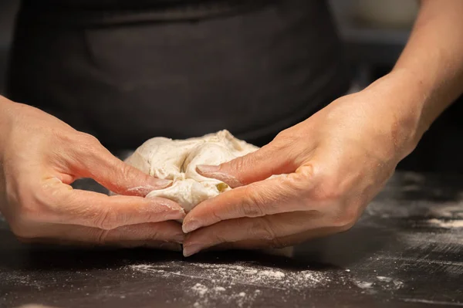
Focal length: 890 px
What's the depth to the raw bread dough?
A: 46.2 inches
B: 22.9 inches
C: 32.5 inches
B: 22.9 inches
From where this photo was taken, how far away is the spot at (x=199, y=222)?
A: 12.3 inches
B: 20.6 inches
B: 20.6 inches
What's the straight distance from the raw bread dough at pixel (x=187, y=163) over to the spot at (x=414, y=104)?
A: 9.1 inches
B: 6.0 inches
B: 6.0 inches
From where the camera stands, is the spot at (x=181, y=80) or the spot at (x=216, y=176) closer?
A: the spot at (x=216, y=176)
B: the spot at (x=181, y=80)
A: the spot at (x=216, y=176)
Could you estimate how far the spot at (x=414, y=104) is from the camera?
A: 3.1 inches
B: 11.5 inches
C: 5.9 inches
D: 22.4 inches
D: 22.4 inches
